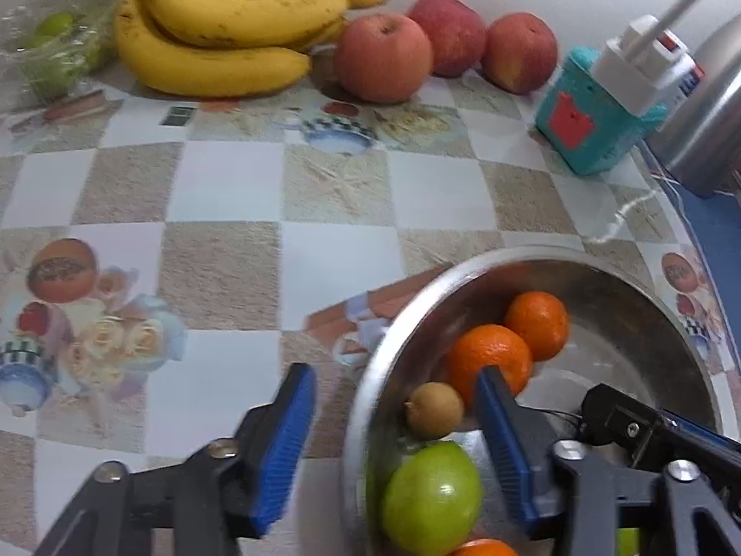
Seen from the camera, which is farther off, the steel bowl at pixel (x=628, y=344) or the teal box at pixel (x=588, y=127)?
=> The teal box is the more distant one.
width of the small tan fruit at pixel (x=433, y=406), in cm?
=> My estimate is 2.6 cm.
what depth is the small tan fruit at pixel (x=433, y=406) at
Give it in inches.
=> 6.4 in.
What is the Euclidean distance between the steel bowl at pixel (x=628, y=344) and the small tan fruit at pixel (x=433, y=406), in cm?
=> It's about 14.1 cm.
